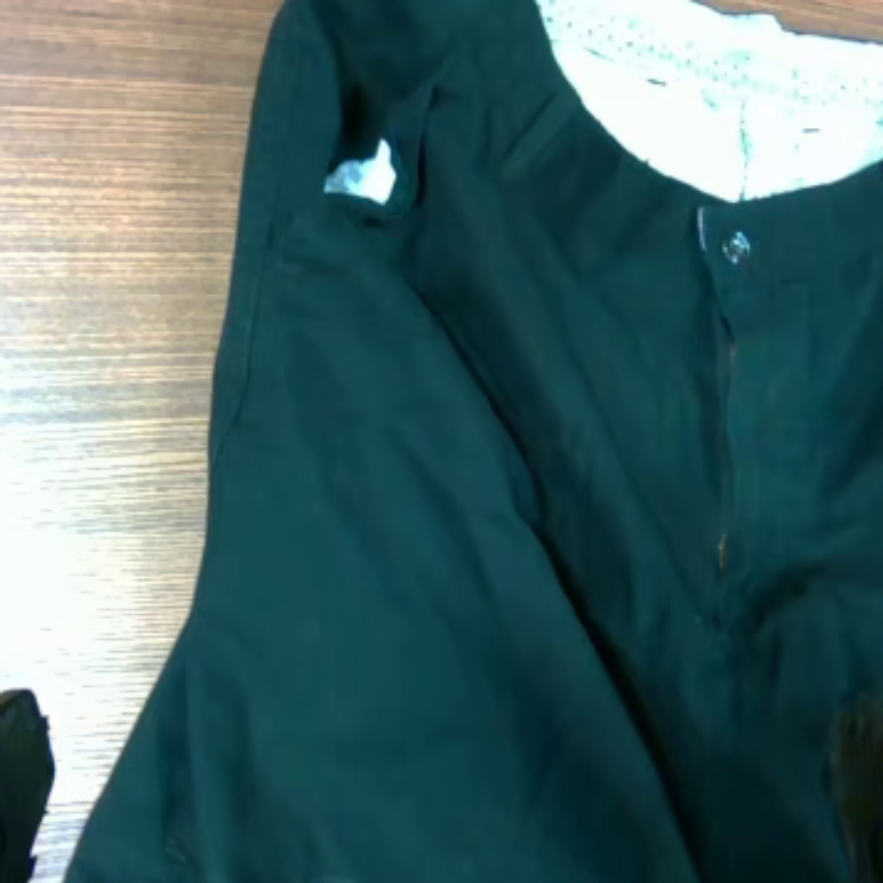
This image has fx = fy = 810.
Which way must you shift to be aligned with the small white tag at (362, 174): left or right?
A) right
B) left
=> B
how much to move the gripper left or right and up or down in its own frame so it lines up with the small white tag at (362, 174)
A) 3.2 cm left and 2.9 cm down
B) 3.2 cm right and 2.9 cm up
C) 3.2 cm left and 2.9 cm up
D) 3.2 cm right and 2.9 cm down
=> C
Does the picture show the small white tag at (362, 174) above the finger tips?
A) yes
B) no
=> A
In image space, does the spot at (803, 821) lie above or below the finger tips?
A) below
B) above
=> A
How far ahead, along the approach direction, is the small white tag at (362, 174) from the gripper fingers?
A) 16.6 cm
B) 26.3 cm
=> B
